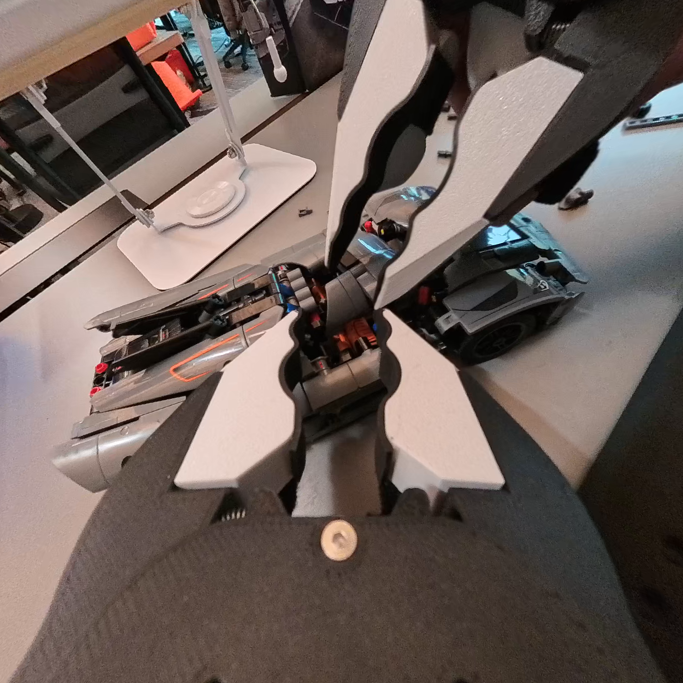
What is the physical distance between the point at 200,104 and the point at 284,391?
12.455 feet

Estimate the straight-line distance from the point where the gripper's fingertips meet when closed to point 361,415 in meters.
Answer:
0.064

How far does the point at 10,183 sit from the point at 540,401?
14.090 ft

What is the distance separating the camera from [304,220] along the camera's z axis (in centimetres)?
29.2

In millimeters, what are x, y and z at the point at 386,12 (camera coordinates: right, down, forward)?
(16, -114, 99)

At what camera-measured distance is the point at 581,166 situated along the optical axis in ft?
0.336

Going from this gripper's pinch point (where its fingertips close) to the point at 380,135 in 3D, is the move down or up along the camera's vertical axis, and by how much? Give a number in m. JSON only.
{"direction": "up", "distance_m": 0.067}

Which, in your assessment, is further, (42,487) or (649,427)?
(42,487)

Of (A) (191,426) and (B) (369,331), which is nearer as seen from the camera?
(A) (191,426)

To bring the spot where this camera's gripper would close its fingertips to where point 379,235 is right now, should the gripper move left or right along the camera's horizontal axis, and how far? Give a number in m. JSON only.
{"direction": "right", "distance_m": 0.024}

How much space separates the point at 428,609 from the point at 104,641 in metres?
0.045

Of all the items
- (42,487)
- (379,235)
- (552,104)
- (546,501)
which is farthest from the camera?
(42,487)

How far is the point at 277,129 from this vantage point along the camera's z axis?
1.353ft

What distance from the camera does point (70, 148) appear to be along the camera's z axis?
2.957 feet

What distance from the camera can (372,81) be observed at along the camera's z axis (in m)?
0.108

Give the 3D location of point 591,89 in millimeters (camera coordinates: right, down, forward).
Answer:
(68, -69, 78)

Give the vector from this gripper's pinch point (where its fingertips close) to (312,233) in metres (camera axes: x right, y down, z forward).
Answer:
(-0.028, -0.090, 0.126)

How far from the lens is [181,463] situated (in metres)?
0.065

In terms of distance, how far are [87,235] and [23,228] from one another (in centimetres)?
278.1

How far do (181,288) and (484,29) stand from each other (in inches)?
7.29

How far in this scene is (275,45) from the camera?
0.415m

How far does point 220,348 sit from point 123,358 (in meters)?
0.048

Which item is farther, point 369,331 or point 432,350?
point 369,331

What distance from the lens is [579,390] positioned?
15.7 cm

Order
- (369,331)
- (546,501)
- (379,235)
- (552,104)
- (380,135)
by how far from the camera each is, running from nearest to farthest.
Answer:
1. (546,501)
2. (552,104)
3. (380,135)
4. (369,331)
5. (379,235)

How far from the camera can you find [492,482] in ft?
0.203

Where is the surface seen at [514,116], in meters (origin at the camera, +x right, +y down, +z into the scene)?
(0.053, -0.070, 0.089)
